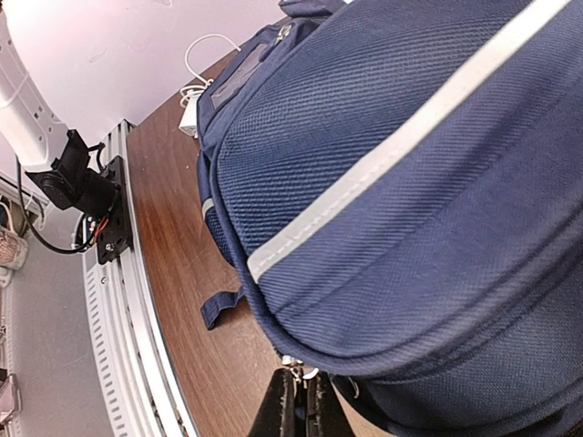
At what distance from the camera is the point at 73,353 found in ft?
1.09

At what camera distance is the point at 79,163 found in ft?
1.12

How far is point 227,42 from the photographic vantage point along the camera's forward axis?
1.660 feet

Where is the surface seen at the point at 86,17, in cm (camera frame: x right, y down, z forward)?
(-36.0, -34.2, 36.7)

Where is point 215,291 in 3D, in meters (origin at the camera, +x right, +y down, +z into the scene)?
(-0.080, 0.074, 0.293)

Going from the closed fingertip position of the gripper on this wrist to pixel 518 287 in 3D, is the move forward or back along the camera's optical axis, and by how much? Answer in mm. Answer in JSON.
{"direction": "back", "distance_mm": 31}

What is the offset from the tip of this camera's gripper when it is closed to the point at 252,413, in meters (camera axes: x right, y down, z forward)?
(-0.039, 0.115, 0.135)

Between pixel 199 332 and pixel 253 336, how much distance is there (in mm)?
61

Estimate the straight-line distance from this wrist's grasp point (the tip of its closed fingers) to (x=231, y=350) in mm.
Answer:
191

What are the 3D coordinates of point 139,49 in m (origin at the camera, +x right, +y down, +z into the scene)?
(-0.285, -0.305, 0.457)

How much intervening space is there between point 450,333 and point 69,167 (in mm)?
424

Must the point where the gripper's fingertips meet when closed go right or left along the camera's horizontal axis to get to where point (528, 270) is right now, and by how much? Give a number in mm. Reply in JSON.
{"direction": "right", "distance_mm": 55}

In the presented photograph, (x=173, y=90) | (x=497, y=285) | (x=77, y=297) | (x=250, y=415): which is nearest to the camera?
(x=497, y=285)

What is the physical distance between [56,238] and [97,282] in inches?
8.73

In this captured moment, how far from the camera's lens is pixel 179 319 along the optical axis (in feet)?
0.97

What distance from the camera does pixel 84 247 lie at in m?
0.38

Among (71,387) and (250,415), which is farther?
(71,387)

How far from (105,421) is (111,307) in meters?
0.15

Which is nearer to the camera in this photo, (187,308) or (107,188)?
(187,308)

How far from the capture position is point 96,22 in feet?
1.25

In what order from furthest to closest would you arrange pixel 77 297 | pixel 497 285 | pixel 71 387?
pixel 77 297
pixel 71 387
pixel 497 285

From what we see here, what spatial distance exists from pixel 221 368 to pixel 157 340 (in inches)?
3.57

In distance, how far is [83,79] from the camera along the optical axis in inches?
17.58

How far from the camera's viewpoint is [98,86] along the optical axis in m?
0.47

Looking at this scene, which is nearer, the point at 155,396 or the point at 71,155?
the point at 155,396

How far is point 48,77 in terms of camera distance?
0.41 meters

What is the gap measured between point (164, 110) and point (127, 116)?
0.13 meters
